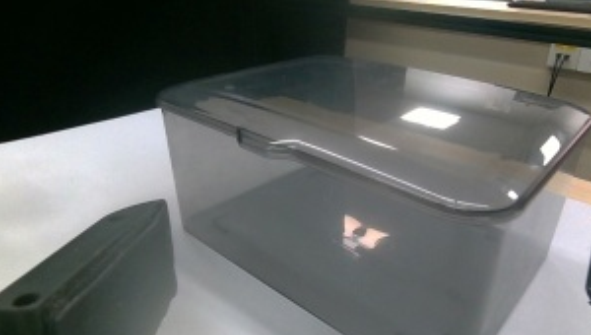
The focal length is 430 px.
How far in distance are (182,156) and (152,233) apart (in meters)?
0.211

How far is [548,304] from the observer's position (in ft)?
0.774

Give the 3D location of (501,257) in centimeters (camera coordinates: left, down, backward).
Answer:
(-8.3, 3.6, -16.3)

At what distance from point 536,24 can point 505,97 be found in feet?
2.859

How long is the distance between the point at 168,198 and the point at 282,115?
0.179 metres

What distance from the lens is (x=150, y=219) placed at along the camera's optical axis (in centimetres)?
8.4

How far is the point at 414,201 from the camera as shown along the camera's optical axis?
16.0cm

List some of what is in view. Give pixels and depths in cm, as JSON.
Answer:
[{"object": "box", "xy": [369, 205], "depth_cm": 18.2}]

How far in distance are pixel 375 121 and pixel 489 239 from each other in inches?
3.61

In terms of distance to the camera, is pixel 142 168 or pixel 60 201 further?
pixel 142 168

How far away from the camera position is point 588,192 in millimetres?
402

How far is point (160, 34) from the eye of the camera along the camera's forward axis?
4.506 feet

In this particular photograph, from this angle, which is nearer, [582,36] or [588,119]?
[588,119]

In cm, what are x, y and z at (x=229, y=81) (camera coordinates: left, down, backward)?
(4.3, -5.7, -29.4)

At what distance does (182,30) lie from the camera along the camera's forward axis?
1436mm

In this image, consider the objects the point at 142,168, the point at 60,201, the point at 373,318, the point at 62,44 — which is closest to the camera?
the point at 373,318

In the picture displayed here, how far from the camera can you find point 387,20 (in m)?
1.253

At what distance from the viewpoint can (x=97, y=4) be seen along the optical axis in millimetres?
1186
